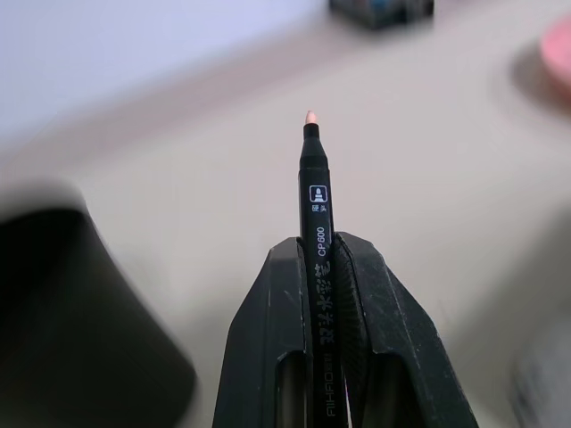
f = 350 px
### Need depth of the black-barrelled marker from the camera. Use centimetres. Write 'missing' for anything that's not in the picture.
~9.0 cm

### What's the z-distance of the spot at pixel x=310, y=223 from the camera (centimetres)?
~9.2 cm

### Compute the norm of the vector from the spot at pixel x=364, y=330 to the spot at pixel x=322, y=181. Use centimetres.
~4.7 cm

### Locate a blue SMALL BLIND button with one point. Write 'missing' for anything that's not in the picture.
missing

